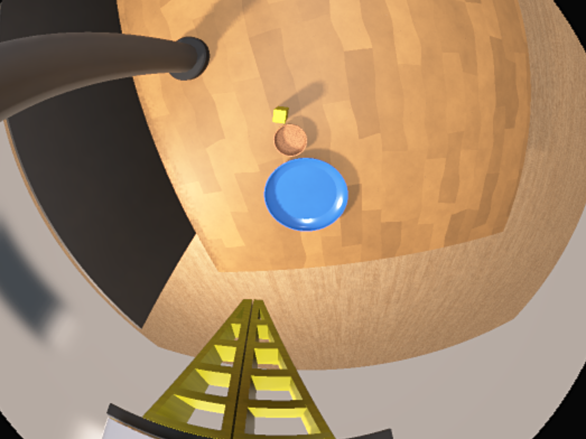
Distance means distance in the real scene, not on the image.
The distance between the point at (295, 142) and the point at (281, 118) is 0.08 m.
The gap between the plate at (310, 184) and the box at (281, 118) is 0.08 m.
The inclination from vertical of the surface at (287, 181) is 90 deg.
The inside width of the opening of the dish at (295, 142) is 0.06 m.
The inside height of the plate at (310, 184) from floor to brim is 0.02 m.
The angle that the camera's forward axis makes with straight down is 36 deg.
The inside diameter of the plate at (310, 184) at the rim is 0.17 m.
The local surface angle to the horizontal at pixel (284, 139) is 2 deg.
